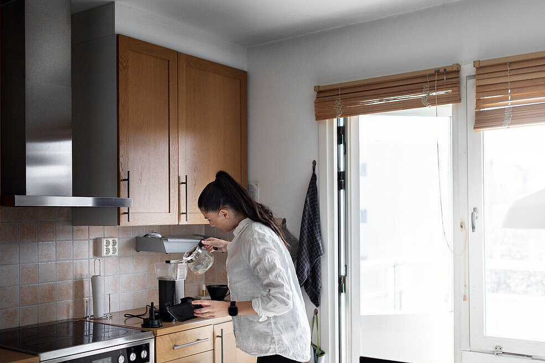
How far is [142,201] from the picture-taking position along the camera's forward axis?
9.42 feet

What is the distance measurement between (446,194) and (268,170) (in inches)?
45.1

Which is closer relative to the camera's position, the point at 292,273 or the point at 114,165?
the point at 292,273

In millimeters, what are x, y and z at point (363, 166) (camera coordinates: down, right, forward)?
(-89, 551, 3198)

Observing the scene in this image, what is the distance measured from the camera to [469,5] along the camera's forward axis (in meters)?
2.74

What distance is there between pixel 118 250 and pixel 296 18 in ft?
5.65

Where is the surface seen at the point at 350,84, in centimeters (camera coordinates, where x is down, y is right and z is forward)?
(-57, 46, 311)

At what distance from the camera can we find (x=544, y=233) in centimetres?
256

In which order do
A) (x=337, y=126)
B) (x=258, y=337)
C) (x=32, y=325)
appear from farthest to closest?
1. (x=337, y=126)
2. (x=32, y=325)
3. (x=258, y=337)

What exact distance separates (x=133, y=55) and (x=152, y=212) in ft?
2.81

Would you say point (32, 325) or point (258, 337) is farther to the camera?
point (32, 325)

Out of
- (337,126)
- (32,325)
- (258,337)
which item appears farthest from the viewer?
(337,126)

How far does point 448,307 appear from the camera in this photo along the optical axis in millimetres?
3102

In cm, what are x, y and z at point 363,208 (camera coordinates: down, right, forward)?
(16, 55, 320)

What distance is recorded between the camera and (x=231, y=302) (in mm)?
2173

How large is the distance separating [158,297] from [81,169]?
37.4 inches

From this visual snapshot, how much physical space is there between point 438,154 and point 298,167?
86 centimetres

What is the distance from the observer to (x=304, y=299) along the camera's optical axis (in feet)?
10.8

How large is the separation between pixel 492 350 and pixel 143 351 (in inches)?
67.8

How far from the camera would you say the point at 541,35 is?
2531mm

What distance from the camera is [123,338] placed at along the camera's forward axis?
2463 millimetres

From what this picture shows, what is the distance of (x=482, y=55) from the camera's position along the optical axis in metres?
2.70
